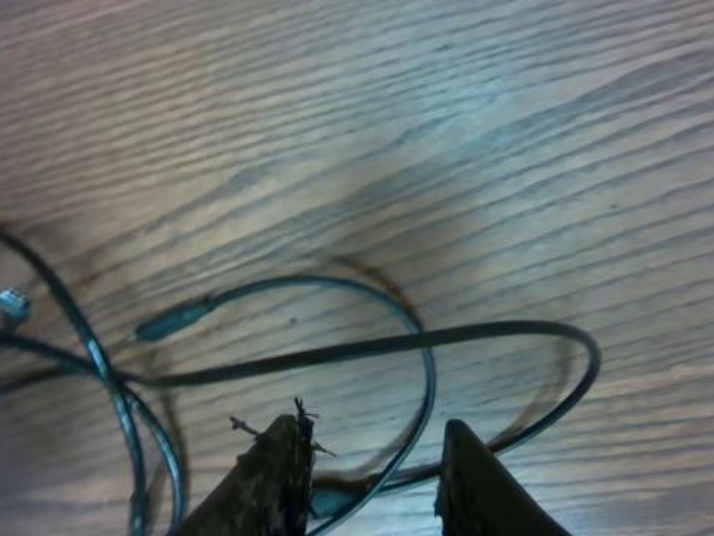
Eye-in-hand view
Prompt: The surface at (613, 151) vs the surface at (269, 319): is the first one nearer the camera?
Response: yes

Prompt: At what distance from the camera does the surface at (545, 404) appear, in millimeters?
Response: 197 millimetres

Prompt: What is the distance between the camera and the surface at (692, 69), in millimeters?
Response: 172 millimetres

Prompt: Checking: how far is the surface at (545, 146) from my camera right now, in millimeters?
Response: 183 millimetres

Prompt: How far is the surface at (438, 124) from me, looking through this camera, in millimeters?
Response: 187 millimetres

